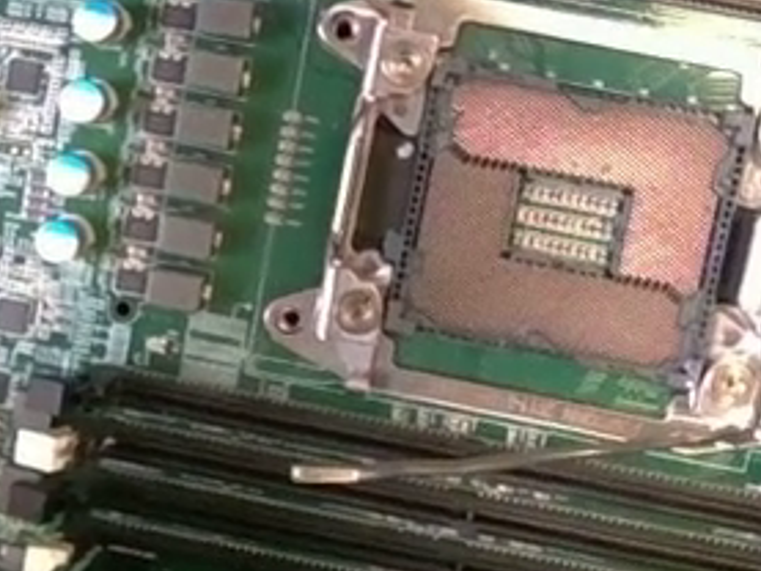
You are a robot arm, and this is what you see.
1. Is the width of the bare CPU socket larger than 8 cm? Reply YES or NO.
NO.
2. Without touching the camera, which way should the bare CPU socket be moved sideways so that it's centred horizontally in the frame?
Left.
